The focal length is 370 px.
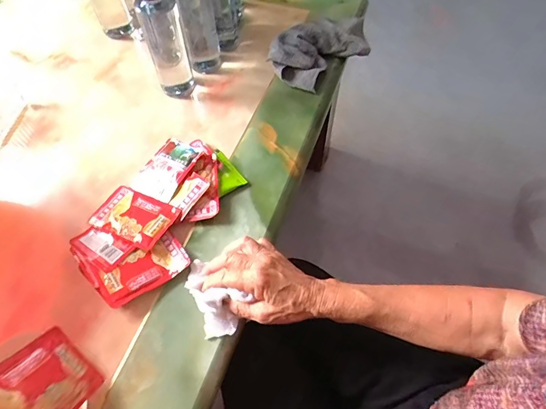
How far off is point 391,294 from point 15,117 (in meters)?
0.611

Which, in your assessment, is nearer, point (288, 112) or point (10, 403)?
point (10, 403)

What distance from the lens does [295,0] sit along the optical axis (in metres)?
0.756

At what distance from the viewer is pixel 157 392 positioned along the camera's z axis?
388 mm

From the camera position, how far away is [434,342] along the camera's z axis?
0.377m

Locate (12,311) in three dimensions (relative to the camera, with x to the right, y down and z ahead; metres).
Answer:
(-0.306, 0.126, 0.439)

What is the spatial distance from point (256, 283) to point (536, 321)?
249 mm

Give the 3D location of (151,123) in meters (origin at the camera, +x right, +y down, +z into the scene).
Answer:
(-0.190, -0.127, 0.583)

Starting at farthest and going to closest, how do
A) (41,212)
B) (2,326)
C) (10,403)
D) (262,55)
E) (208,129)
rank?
1. (262,55)
2. (208,129)
3. (41,212)
4. (2,326)
5. (10,403)

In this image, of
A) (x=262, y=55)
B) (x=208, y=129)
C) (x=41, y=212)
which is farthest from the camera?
(x=262, y=55)

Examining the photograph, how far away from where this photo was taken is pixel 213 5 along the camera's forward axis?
1.926 feet

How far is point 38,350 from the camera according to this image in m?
0.321

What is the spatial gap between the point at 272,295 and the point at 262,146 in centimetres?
24.3

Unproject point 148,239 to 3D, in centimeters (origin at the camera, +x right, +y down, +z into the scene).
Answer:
(-15.1, 4.3, 45.3)

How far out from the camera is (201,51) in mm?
624

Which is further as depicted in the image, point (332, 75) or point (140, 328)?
point (332, 75)

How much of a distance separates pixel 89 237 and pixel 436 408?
1.371ft

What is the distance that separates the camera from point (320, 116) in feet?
1.988

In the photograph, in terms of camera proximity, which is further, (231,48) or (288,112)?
(231,48)

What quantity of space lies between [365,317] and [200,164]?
29.5 cm

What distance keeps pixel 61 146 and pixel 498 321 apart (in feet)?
2.044

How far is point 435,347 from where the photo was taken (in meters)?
0.380

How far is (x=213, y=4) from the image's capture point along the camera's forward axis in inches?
23.04
